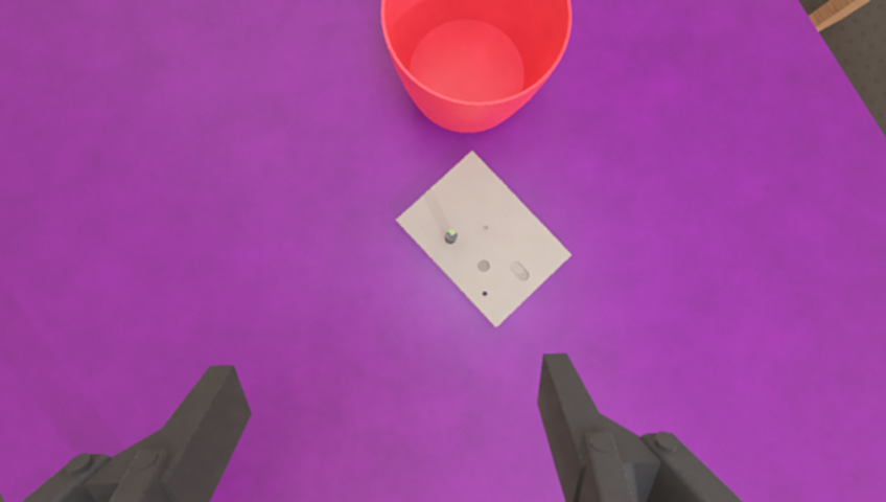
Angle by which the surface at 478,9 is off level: 77 deg
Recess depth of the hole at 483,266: 0.7 centimetres
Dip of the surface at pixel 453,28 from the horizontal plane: 0 deg
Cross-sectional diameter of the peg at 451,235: 1.3 centimetres
